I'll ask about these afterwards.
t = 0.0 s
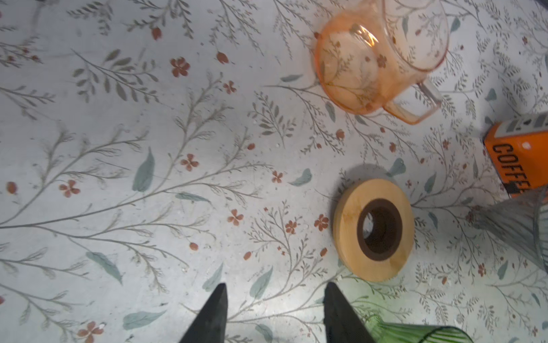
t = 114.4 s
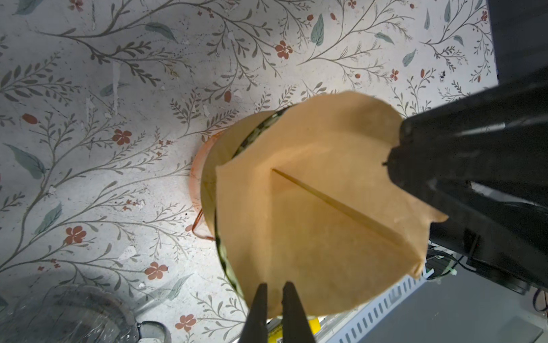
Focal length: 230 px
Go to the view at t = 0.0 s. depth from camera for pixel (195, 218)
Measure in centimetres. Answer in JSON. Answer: {"value_cm": 20.3}
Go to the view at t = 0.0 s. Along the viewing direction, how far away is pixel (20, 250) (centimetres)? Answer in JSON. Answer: {"value_cm": 16.3}
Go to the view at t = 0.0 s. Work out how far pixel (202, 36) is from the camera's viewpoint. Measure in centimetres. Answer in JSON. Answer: {"value_cm": 20.8}
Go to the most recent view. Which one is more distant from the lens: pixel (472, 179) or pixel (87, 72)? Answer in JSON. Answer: {"value": "pixel (87, 72)"}
